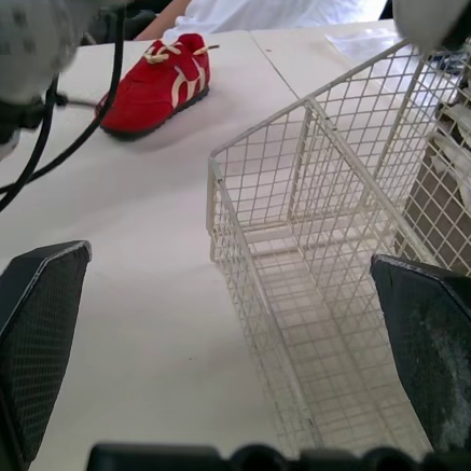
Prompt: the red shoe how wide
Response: 6.8 cm.

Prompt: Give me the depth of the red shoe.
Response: 47.6 cm.

